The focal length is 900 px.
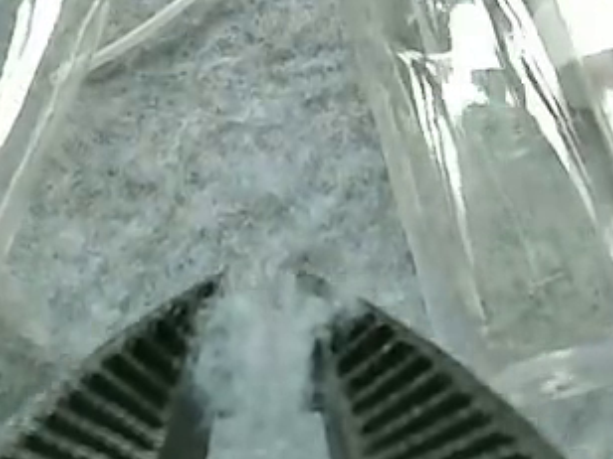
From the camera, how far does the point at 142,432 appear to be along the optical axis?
0.102m

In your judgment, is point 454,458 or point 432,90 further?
point 432,90

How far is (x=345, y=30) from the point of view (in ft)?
0.682

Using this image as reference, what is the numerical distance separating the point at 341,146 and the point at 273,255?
0.030m

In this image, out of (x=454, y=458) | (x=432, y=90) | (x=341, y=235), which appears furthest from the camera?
(x=341, y=235)

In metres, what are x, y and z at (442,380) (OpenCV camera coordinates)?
(0.016, 0.018, 0.110)

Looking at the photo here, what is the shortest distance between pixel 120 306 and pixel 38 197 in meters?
0.031

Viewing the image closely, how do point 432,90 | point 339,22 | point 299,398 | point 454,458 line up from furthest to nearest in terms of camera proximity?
1. point 339,22
2. point 432,90
3. point 299,398
4. point 454,458

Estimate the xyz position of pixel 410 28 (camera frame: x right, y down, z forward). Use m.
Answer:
(0.020, -0.039, 0.174)

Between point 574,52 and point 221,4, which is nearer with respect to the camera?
point 574,52

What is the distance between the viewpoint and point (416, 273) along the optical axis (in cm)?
18.2

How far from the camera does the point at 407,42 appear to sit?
174mm

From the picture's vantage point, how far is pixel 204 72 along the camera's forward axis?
20.3 centimetres

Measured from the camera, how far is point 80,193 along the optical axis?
19.1 cm

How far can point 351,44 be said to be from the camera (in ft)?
0.677

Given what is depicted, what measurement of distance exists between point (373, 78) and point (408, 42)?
0.053 ft

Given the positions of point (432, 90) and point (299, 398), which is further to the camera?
point (432, 90)

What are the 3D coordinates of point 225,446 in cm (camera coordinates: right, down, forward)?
(-1.5, 4.0, 17.1)

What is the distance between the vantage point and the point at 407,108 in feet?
0.566

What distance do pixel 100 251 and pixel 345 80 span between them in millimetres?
67

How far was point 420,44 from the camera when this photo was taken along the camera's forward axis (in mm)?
171

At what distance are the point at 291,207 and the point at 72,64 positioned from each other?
55 millimetres

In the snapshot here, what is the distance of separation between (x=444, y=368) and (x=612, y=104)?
98 millimetres
